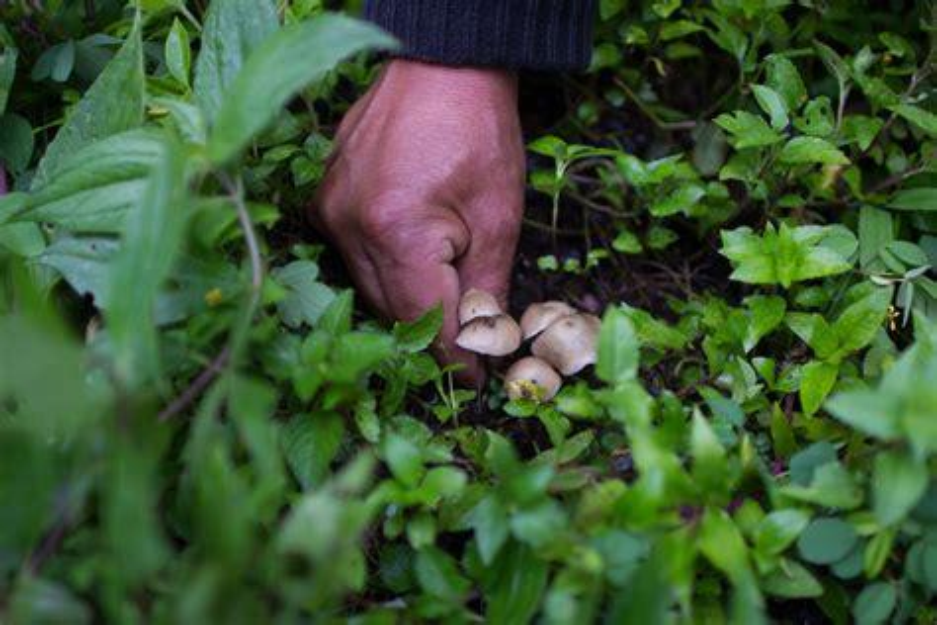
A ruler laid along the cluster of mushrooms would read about 2.5 inches.
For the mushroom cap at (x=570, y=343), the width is 1.3 inches.
